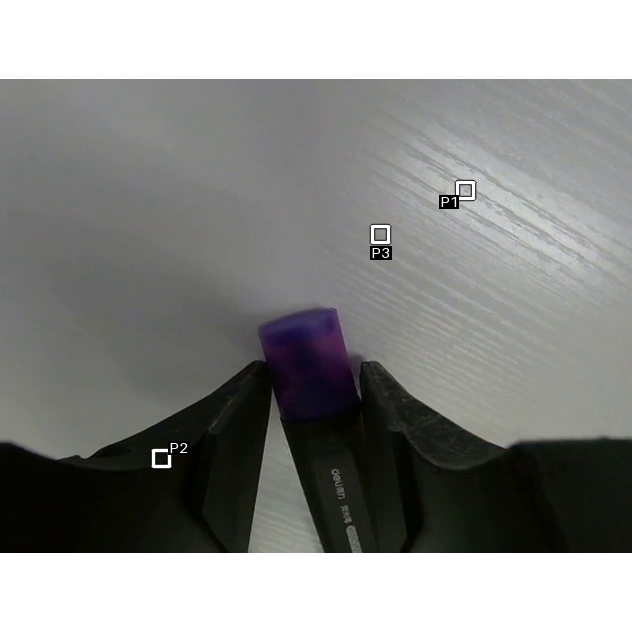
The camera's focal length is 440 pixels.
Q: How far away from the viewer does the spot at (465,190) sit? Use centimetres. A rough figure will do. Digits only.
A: 14
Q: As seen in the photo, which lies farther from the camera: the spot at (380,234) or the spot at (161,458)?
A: spot at (380,234)
